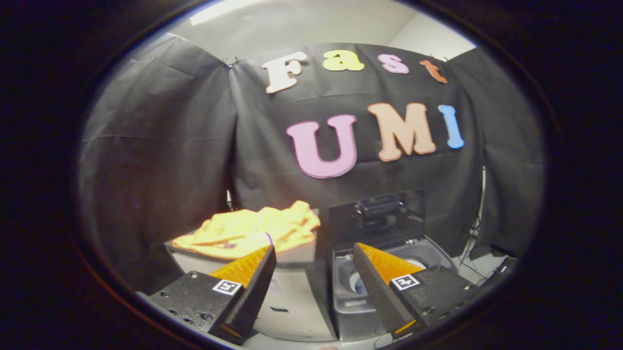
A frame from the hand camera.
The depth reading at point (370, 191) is 0.68 m.
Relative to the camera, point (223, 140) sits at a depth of 0.66 m.
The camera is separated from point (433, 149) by 0.61 m.
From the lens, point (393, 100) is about 0.61 m away.
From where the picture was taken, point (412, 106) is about 0.59 m away.
